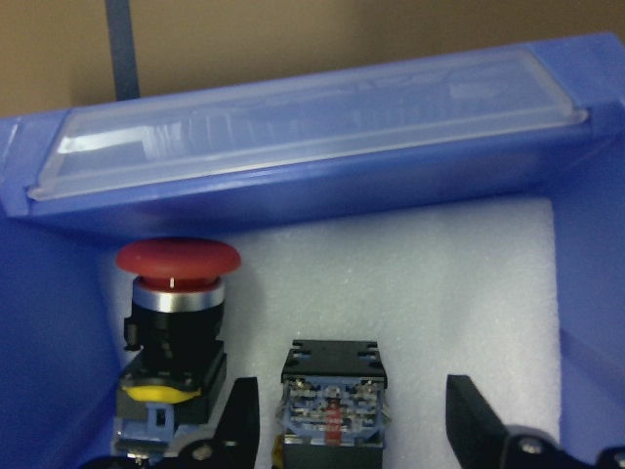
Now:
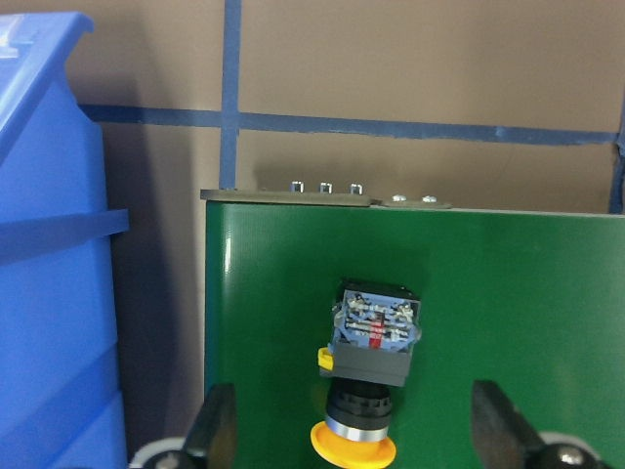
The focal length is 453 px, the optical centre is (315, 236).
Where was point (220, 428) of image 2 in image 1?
on the gripper
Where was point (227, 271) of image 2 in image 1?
out of view
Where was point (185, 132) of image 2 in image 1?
out of view
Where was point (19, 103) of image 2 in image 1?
out of view
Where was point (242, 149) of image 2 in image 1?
out of view
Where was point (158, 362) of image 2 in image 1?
out of view
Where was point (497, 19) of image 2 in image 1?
out of view
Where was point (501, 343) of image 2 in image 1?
out of view
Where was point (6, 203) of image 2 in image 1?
out of view
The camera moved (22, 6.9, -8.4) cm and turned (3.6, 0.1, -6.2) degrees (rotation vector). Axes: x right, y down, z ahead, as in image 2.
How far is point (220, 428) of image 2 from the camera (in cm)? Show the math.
Same point in image 1: it moves with the camera, so can't triangulate
Estimated depth ≈ 12.5 cm
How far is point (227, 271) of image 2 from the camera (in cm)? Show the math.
Same point in image 1: out of view, so can't triangulate
Estimated depth ≈ 21.7 cm
